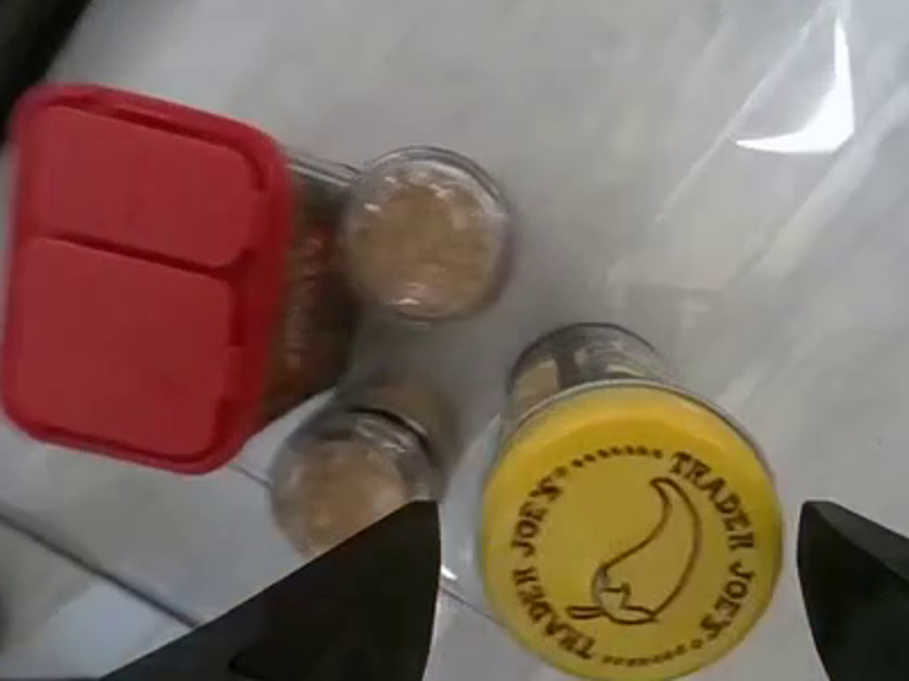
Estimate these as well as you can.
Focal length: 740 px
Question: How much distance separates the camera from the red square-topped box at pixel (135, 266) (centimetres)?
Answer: ~13 cm.

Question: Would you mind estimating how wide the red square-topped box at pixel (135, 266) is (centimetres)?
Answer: ~5 cm.

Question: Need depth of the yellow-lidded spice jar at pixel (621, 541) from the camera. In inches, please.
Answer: ~4 in.

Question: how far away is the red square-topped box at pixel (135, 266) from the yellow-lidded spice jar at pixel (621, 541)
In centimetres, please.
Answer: ~10 cm.

